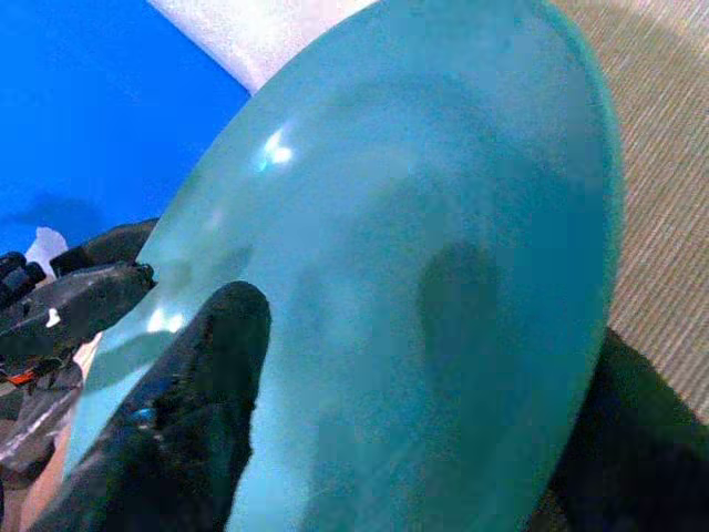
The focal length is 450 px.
**What's the depth of pixel (242, 194) in this frame, in millimetres? Return JSON.**
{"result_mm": 226}

**From where this photo was taken, how far away is pixel (18, 333), in millimetres? Return JSON.**
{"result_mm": 174}

**If I'm looking through this camera, how far away is pixel (215, 446), in millimetres? Return JSON.**
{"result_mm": 66}

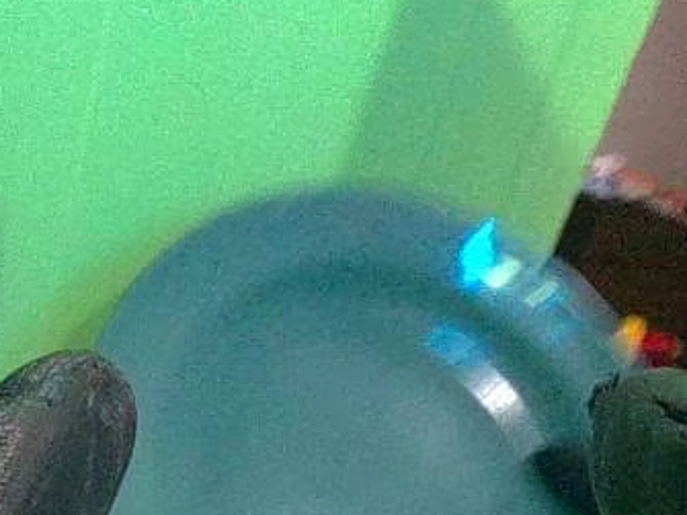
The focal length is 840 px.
**What's the depth of pixel (636, 407) in this frame, in millimetres? Return JSON.**
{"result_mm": 93}

**From where this photo was taken, how far away is pixel (454, 358), in millimetres? Return JSON.**
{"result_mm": 339}

**If I'm looking through this camera, how far away is pixel (238, 195), in millimetres? Return JSON.**
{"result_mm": 348}

